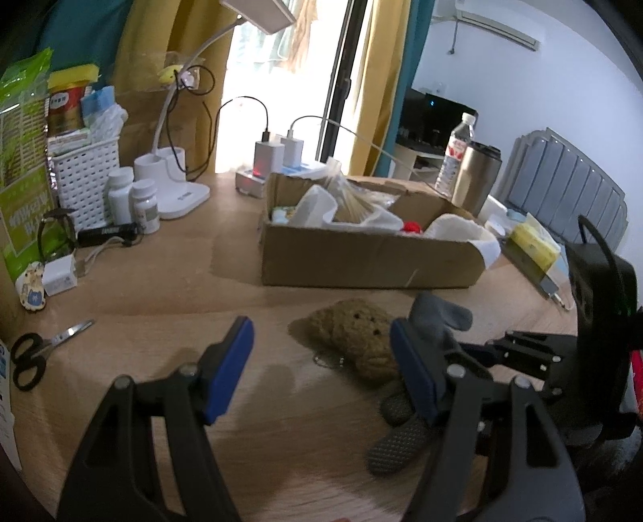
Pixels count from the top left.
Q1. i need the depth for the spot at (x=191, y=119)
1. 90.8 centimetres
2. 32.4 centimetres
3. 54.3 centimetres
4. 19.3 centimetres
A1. 2.

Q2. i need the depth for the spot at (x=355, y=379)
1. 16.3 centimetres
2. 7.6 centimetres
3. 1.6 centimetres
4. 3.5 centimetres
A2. 1.

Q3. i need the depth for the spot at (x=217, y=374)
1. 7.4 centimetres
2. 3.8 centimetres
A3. 1.

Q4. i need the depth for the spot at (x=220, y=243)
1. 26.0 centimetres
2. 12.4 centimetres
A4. 1.

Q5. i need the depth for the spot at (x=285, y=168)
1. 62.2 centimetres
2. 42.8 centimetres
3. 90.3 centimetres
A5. 2.

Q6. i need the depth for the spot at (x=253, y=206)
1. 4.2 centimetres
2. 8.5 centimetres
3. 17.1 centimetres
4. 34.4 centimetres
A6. 4.

